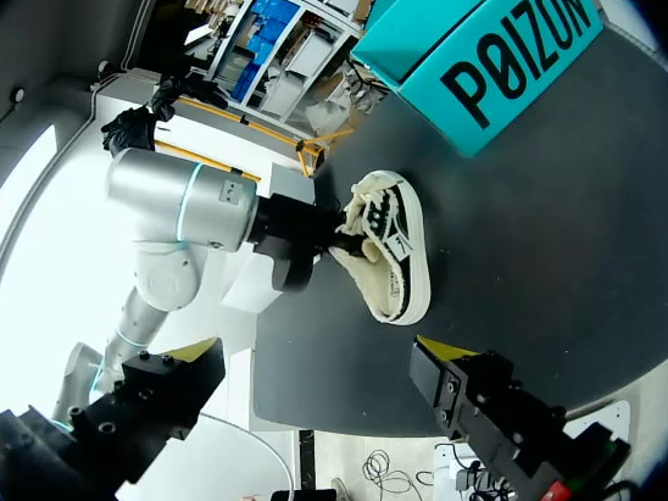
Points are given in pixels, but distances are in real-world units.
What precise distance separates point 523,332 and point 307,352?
42.7 cm

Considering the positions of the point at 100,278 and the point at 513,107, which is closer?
the point at 513,107

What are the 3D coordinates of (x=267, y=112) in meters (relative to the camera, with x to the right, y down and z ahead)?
(-0.652, -1.395, 2.262)

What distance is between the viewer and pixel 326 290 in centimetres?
53.3

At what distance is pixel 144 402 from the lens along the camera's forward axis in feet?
0.165

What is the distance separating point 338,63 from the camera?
205.9 cm

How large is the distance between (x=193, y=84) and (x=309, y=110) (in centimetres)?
122.9

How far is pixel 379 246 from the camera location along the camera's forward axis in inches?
12.32

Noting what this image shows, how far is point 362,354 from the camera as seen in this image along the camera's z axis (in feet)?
1.276

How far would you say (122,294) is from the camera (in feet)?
3.870

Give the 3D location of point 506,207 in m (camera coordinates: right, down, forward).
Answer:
(0.208, -0.051, 0.255)

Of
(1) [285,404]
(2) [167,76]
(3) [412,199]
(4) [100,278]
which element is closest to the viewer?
(3) [412,199]

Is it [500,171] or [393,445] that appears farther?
[393,445]

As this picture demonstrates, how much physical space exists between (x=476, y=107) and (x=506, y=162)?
0.262ft

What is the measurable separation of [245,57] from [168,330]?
2663mm

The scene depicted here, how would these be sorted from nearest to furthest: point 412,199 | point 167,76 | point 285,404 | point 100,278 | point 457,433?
1. point 457,433
2. point 412,199
3. point 285,404
4. point 100,278
5. point 167,76

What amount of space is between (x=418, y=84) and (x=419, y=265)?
0.219 metres

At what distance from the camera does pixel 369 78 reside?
1.437m

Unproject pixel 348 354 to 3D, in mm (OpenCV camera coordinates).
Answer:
(26, 178, 416)

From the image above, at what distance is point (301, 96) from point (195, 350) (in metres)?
2.522

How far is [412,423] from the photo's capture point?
0.879 ft

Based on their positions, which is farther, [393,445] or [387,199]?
[393,445]

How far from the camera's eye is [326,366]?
0.456 metres
